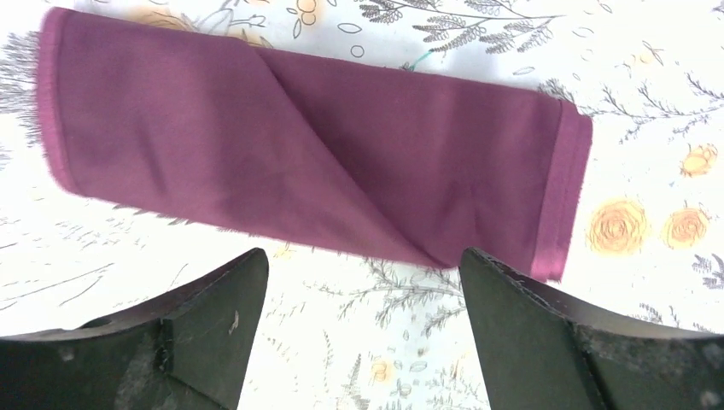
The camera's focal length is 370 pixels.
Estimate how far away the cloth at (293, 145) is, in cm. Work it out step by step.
Actual size: about 24.9 cm
Edges: (39, 101), (578, 196)
Apparent size = sqrt((578 - 39)^2 + (196 - 101)^2) = 547 px
Depth = focal length * actual size / apparent size = 370 * 24.9 / 547 = 16.8 cm
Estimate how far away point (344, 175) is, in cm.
18.0
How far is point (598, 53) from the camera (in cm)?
18.6
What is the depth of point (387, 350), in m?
0.23
